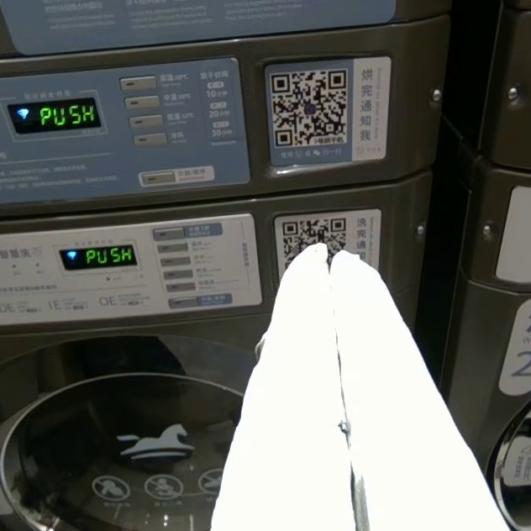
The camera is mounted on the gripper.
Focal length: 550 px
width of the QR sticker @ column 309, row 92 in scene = 6.3 cm
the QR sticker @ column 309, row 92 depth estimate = 44.8 cm
